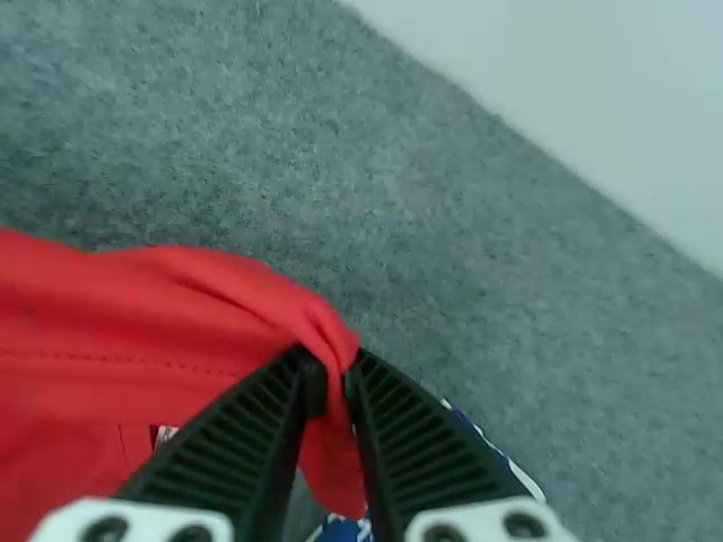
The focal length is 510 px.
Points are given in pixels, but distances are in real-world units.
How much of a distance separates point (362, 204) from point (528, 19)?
0.608 ft

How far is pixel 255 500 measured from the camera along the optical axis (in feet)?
0.27

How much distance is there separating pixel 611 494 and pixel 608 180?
0.27 m

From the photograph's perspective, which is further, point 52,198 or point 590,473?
point 590,473

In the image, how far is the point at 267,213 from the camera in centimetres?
33.7

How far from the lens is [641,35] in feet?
1.18

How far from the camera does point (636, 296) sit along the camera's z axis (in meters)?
0.47

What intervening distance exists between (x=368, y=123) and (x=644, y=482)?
0.37 meters

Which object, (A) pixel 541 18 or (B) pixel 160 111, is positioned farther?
(A) pixel 541 18

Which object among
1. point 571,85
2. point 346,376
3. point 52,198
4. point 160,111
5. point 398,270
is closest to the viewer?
point 346,376

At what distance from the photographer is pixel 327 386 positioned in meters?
0.13

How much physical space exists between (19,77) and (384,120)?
23.5cm

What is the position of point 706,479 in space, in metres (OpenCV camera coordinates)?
(0.299, 0.186, 0.455)

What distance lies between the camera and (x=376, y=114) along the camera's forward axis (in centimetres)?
39.0

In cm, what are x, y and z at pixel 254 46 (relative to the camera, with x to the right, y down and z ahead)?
(-8.3, -15.9, 36.0)

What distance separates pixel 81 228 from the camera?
29.1 cm

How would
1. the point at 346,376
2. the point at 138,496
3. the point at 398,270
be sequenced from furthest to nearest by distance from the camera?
the point at 398,270, the point at 346,376, the point at 138,496

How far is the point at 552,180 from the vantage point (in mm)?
453

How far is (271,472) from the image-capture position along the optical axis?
9.0 centimetres

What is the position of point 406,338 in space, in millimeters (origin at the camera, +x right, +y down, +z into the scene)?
(24, 47, 360)

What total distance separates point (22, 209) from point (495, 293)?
0.32 metres

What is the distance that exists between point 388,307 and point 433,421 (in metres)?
0.26

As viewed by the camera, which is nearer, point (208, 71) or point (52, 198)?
point (52, 198)
